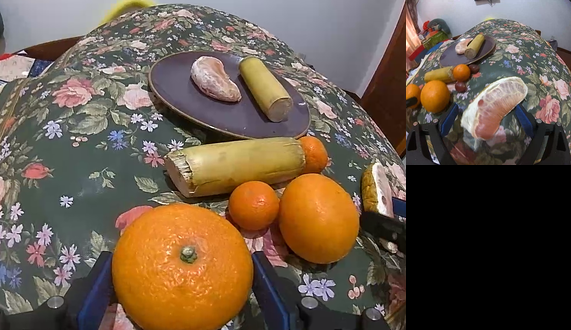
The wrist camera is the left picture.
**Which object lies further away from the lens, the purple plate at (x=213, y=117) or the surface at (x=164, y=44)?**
The surface at (x=164, y=44)

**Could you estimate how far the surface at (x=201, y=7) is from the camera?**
0.595 m

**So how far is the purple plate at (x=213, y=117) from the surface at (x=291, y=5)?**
1.649 m

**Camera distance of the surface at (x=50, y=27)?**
1.058 m

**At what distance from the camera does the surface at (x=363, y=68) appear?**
1.762 m

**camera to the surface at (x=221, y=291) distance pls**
0.083 m

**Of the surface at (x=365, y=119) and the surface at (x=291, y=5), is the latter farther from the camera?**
Yep

